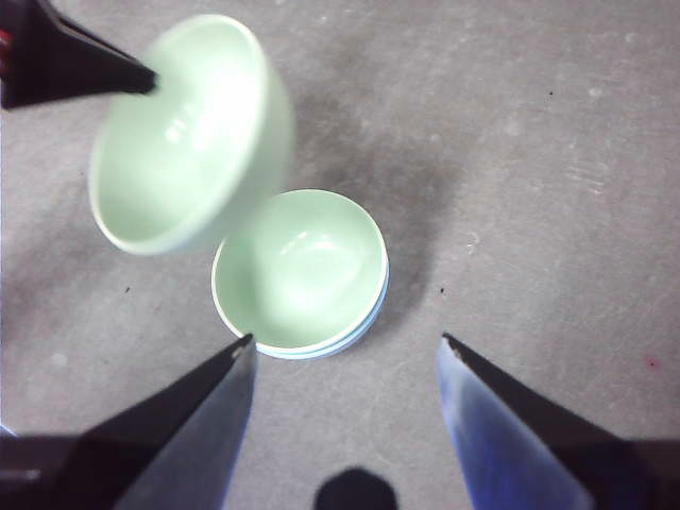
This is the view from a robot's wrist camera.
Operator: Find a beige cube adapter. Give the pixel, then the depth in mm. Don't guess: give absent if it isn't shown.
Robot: absent
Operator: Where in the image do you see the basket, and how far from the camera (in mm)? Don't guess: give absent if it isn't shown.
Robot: absent
Operator: What is the distance between the camera and the held bowl? In mm, please. No need to be exact. Don't guess: give absent if it isn't shown.
Robot: 338
Operator: Point to the nested green bowl, then give the depth in mm. Don't guess: give absent if it isn't shown.
Robot: (300, 268), 427 millimeters
